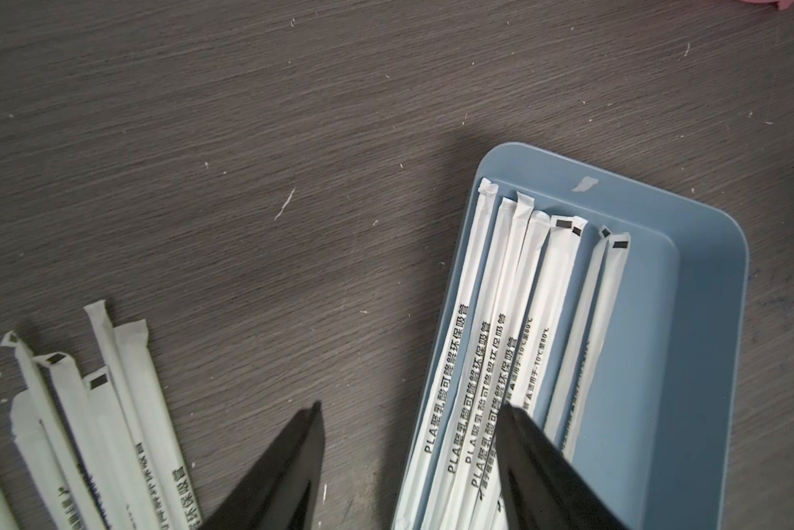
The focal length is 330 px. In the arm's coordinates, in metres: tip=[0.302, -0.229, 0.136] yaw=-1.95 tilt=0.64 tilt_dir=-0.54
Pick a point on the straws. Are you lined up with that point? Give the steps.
Straws: pixel (484, 317)
Where the gripper would land if lowered vertically: (379, 360)
Offset right in the image ≈ 0.067 m
Offset up in the image ≈ 0.026 m
Image right, in the arm's axes = (cos(yaw), sin(yaw)) = (cos(-1.95), sin(-1.95)) = (-0.370, -0.929)
Image up, in the arm's axes = (-sin(yaw), cos(yaw)) = (0.929, -0.370)
Move = offset right · image right + offset up · image up = 0.067 · (-0.370, -0.929) + 0.026 · (0.929, -0.370) = (-0.001, -0.072) m
Goal = tip + move = (0.302, -0.229) + (-0.001, -0.072) = (0.301, -0.301) m
Length of the move = √((-0.001)² + (-0.072)²) = 0.072 m
Lined up (within 0.02 m)? 0.072 ≥ 0.02, so no
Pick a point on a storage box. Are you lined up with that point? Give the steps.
Storage box: pixel (685, 367)
Where the gripper would land if lowered vertically: (379, 360)
Offset right in the image ≈ 0.205 m
Offset up in the image ≈ -0.007 m
Image right, in the arm's axes = (cos(yaw), sin(yaw)) = (cos(-1.95), sin(-1.95)) = (-0.370, -0.929)
Image up, in the arm's axes = (-sin(yaw), cos(yaw)) = (0.929, -0.370)
Move = offset right · image right + offset up · image up = 0.205 · (-0.370, -0.929) + (-0.007) · (0.929, -0.370) = (-0.082, -0.188) m
Goal = tip + move = (0.302, -0.229) + (-0.082, -0.188) = (0.220, -0.417) m
Length of the move = √((-0.082)² + (-0.188)²) = 0.205 m
Lined up (within 0.02 m)? 0.205 ≥ 0.02, so no
